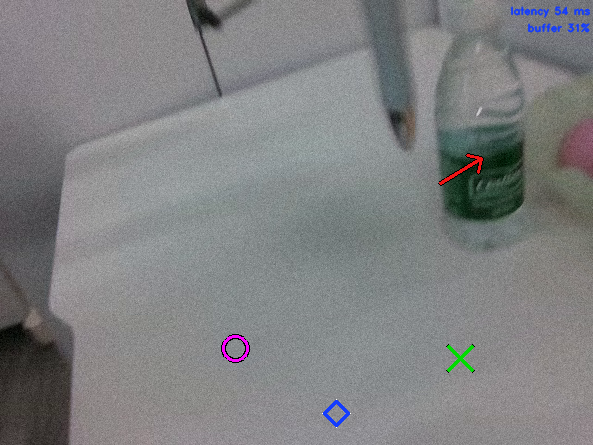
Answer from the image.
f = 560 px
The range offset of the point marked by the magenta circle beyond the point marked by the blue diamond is 6cm.
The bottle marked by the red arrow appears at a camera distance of 38cm.
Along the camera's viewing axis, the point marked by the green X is 35cm out.
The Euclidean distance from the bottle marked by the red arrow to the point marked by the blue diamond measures 19cm.
